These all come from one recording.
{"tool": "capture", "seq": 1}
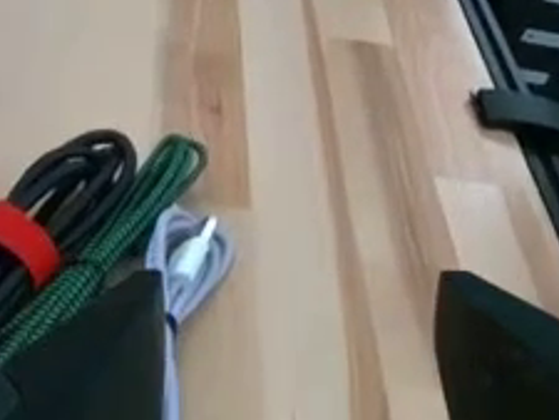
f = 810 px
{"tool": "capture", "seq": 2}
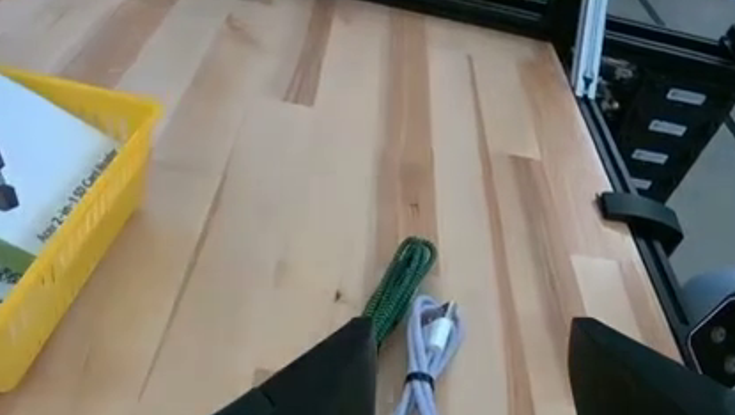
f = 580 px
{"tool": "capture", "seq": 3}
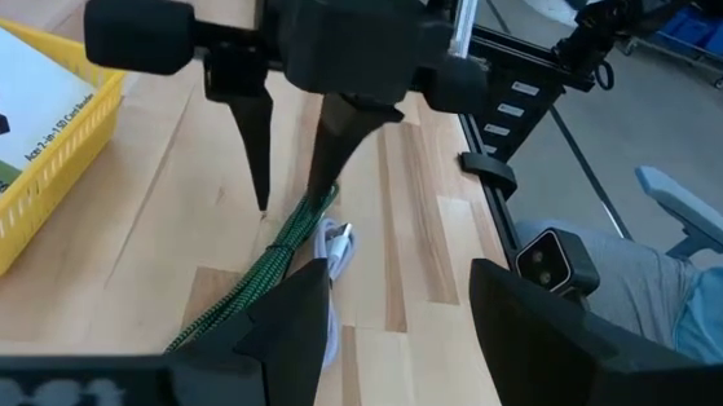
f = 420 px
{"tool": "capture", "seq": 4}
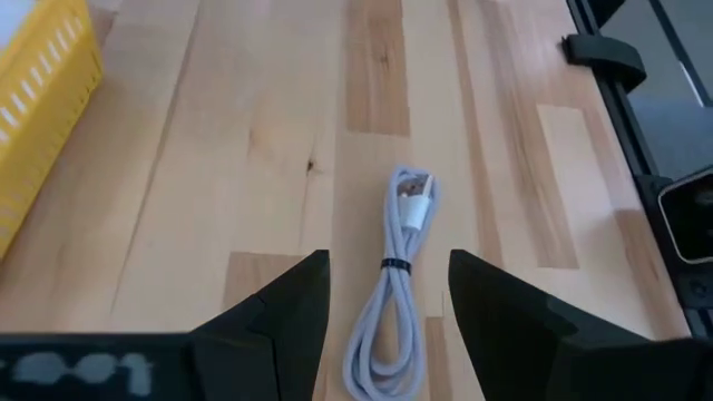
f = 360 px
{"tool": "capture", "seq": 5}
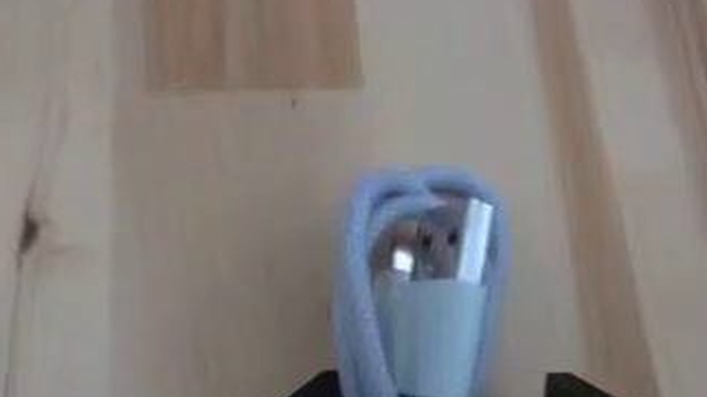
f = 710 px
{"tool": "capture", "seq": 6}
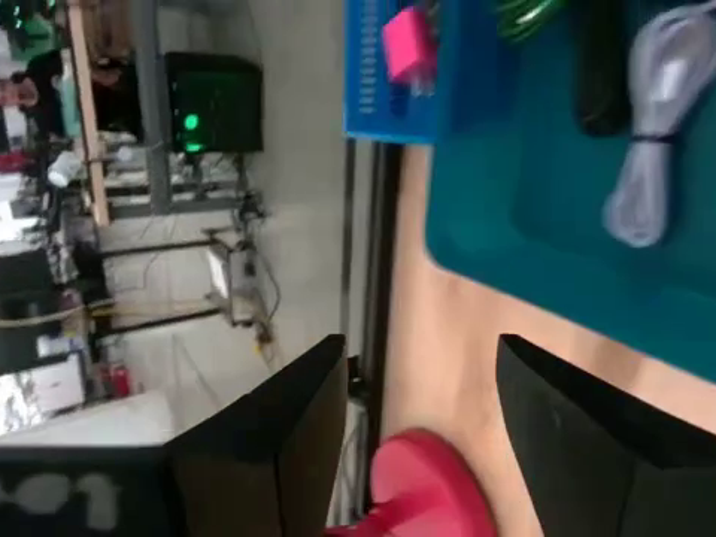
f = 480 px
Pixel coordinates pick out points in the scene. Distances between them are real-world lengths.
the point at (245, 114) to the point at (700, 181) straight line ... 245.0 centimeters
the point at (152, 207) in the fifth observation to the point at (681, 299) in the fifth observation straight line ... 8.3 centimeters
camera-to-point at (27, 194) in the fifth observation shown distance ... 10.4 centimeters
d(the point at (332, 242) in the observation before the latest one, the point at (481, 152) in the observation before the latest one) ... 2.8 centimeters
